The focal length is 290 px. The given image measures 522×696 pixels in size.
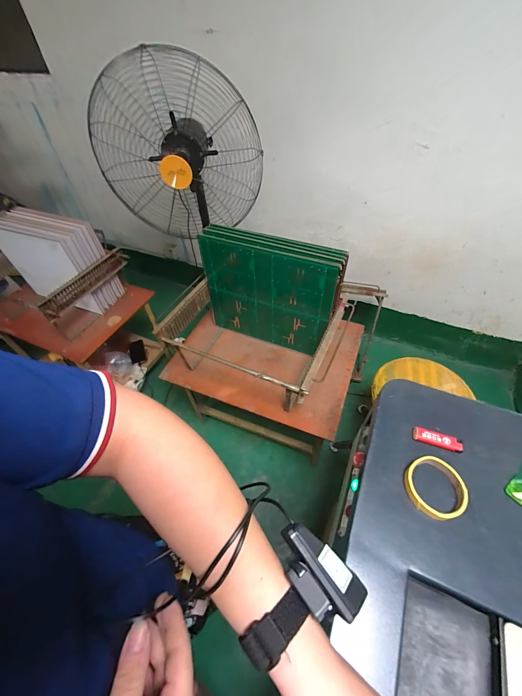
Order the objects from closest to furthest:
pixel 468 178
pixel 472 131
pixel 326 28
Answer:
1. pixel 326 28
2. pixel 472 131
3. pixel 468 178

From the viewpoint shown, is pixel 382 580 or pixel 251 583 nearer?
pixel 251 583

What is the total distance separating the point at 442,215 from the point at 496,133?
0.979ft

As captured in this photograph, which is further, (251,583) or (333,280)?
(333,280)

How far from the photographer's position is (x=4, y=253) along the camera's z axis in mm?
1211

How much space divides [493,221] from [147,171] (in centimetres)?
134.8

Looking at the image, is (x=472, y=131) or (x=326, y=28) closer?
(x=326, y=28)

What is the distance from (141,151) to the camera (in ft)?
3.354

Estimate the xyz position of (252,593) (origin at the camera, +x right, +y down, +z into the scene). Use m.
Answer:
(-0.006, 0.177, 0.208)

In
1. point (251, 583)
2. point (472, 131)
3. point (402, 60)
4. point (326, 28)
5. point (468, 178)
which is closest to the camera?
point (251, 583)

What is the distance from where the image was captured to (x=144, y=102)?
0.869m

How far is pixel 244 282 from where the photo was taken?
98.7 cm

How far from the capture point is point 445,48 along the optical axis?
77.5 centimetres

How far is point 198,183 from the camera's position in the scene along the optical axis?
1.107 metres

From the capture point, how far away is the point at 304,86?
0.974 meters

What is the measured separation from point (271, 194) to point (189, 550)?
1504mm

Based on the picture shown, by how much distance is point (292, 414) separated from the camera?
37.31 inches

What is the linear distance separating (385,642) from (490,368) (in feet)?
5.510

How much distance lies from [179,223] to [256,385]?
80.0cm

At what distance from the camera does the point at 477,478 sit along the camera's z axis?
490 millimetres

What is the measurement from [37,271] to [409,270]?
167.4cm

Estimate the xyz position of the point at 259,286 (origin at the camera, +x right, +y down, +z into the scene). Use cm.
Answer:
(-0.3, -20.5, 95.9)

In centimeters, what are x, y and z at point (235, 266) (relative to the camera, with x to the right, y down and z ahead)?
(-8.5, -27.2, 95.8)
